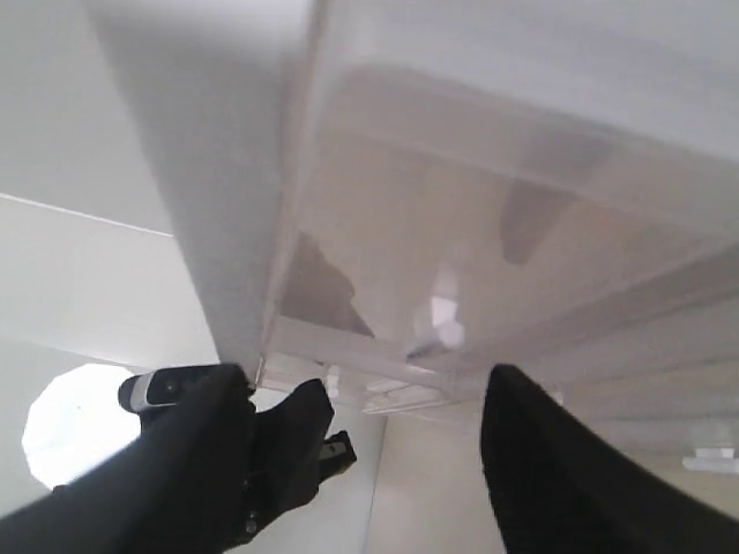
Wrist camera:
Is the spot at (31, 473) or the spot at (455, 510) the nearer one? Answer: The spot at (455, 510)
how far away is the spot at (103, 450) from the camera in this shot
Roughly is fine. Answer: ~83 cm
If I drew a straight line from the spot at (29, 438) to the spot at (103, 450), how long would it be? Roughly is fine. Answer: ~10 cm
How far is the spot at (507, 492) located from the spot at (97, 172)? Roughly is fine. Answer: ~81 cm
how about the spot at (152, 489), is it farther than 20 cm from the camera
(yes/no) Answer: No
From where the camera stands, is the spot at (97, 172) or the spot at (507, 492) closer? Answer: The spot at (507, 492)
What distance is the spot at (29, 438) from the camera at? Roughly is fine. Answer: ~82 cm
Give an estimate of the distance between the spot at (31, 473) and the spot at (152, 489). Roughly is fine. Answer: ~90 cm
